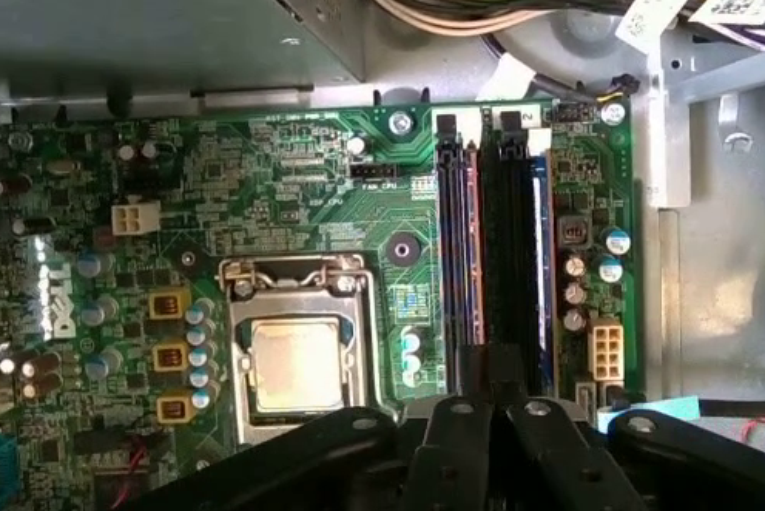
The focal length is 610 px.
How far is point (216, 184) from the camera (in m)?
0.210
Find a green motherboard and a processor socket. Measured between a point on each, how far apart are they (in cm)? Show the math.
Green motherboard: at (195, 286), depth: about 21.2 cm
Processor socket: at (304, 341), depth: about 20.8 cm
Gap across the image: about 4.3 cm
Depth gap = 21.2 - 20.8 = 0.4 cm
Distance = sqrt(gap across the image^2 + depth gap^2) = sqrt(4.3^2 + 0.4^2) = 4.3 cm
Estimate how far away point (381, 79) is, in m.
0.217
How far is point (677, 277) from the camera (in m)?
0.227
